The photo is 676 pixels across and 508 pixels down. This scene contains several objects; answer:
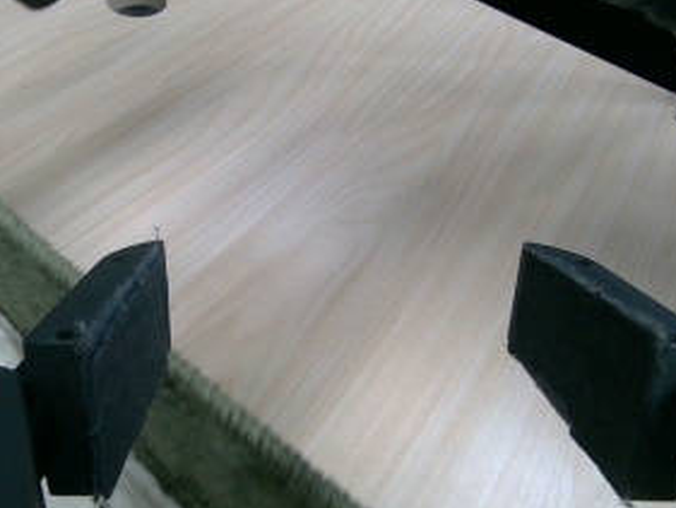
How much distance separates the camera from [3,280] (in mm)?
192

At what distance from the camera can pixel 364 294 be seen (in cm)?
30.3

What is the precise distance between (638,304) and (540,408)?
22.8 centimetres

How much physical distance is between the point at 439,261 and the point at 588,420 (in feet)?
0.804

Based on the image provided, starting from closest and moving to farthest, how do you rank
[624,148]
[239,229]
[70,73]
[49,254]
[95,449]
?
[95,449] < [49,254] < [239,229] < [70,73] < [624,148]

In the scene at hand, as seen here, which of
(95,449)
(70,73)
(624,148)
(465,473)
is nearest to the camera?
(95,449)

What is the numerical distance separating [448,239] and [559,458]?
5.37 inches

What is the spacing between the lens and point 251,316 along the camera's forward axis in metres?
0.281

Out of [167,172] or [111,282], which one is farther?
[167,172]

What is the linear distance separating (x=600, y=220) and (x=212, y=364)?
281mm

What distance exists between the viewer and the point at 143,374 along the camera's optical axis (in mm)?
84

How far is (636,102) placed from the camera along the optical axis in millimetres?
470

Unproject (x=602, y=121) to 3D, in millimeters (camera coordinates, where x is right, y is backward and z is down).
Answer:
(217, -445, -109)

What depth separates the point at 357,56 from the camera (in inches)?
17.17

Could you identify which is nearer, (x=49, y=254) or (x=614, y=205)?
(x=49, y=254)

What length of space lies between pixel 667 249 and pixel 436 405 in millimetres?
214

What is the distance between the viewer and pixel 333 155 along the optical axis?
363 mm

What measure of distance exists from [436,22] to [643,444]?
0.483 m

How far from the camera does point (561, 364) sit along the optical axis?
9.0cm

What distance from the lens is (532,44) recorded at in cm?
49.6

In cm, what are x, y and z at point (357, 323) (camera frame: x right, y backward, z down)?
(1.0, -29.2, 3.8)

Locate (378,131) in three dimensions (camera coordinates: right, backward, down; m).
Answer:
(0.029, -0.387, -0.090)

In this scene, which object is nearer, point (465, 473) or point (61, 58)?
point (465, 473)
